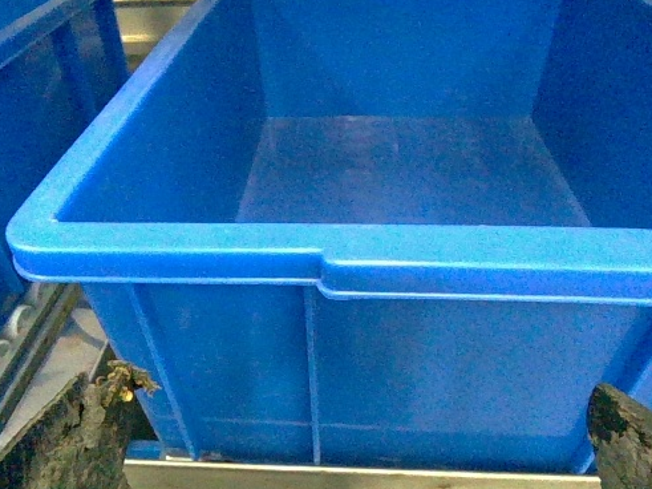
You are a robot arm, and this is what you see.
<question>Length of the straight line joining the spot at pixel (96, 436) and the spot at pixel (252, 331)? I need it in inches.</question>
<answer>5.0</answer>
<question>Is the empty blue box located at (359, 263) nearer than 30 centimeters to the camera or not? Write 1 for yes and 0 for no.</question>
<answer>1</answer>
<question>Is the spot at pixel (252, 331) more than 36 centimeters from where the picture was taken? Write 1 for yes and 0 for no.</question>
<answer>0</answer>
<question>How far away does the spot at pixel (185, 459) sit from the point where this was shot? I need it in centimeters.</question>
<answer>28.2</answer>
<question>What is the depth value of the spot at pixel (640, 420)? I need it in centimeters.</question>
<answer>8.4</answer>
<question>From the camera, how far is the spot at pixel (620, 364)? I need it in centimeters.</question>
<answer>20.8</answer>
